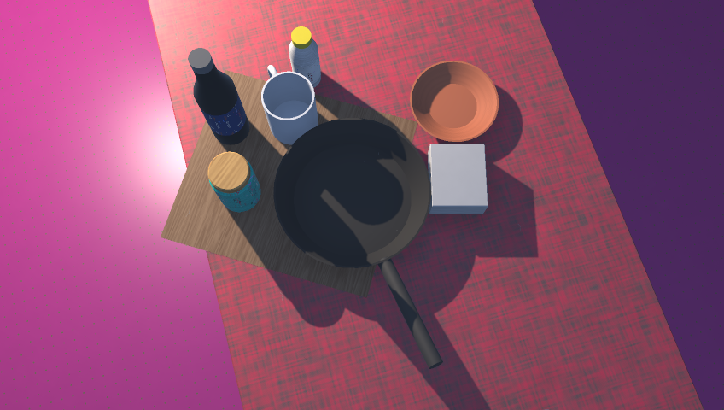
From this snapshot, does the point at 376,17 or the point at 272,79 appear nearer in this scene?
the point at 272,79

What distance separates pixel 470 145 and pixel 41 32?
139.0cm

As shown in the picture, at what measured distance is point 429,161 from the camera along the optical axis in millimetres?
1052

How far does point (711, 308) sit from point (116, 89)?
1.63 metres

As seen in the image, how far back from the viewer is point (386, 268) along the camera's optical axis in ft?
3.24

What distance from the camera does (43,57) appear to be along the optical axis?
6.040 feet

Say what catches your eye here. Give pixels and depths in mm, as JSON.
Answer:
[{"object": "bottle", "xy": [305, 55], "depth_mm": 1022}, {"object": "pan", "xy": [357, 203], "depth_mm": 1060}, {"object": "box", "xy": [458, 178], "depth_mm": 1028}, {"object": "mug", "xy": [289, 103], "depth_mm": 1108}]

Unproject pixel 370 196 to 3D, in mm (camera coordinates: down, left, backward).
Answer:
(-13, -13, -1063)

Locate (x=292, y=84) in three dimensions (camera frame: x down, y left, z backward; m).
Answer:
(-0.189, 0.109, -1.054)

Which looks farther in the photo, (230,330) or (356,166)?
(356,166)

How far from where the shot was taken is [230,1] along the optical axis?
1168 mm

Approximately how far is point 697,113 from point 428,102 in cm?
105.4

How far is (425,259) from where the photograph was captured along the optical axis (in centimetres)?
104.0

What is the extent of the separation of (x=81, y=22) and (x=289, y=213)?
46.74 inches

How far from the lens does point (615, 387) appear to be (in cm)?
98.7

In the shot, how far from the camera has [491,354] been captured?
39.33 inches

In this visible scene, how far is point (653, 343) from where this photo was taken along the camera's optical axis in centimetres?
100.5
